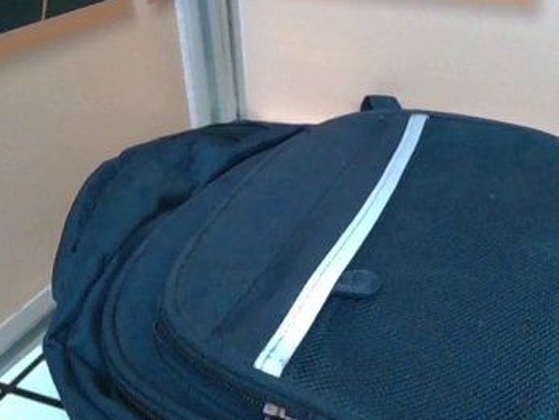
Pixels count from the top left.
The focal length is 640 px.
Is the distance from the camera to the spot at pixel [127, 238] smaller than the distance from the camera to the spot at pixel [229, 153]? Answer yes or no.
Yes.
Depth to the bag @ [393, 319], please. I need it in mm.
About 225 mm from the camera.
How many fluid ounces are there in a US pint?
There are 16 US fluid ounces in a US pint.
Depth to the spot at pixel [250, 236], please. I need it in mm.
It's about 272 mm away.
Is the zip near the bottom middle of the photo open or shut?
The part of the zip that can be seen looks shut.
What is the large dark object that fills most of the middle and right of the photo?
A backpack
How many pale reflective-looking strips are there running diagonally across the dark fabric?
Just one
